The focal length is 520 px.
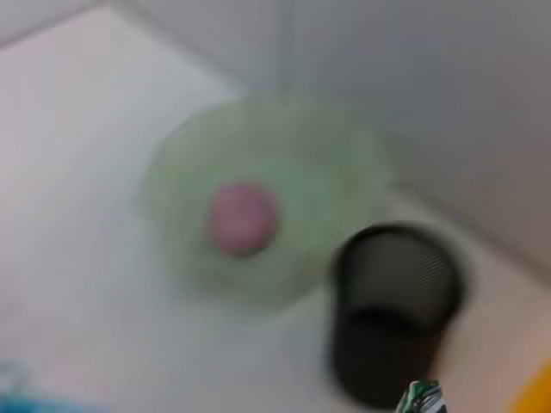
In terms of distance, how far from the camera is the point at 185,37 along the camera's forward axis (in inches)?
26.82

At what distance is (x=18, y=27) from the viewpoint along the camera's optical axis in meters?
0.730

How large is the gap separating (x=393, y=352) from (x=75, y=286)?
0.283 m

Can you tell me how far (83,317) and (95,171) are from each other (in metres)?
0.176

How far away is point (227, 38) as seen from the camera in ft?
1.977

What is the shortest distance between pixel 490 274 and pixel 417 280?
0.323ft

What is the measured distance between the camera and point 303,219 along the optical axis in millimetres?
480

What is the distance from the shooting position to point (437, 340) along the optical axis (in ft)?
1.007

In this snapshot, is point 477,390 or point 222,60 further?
point 222,60

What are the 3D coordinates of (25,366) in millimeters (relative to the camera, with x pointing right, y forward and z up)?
(-197, 405, -122)

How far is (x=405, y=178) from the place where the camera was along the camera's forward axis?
19.49 inches

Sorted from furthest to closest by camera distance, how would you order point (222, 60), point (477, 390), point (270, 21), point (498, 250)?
point (222, 60) > point (270, 21) > point (498, 250) > point (477, 390)

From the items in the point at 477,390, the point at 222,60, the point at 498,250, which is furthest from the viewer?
the point at 222,60

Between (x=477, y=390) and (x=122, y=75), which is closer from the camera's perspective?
(x=477, y=390)

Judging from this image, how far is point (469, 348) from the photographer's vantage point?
15.42 inches

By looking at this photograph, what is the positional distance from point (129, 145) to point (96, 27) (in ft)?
0.878

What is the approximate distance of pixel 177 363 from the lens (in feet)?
1.305

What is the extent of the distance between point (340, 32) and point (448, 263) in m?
0.233

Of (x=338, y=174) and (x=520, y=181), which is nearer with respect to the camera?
(x=520, y=181)

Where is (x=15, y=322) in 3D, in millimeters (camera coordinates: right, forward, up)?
(-218, 432, -94)

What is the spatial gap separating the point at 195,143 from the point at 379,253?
8.78 inches

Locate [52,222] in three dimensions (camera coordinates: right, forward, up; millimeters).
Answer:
(-219, 503, -14)

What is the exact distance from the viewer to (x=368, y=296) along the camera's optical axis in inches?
15.68
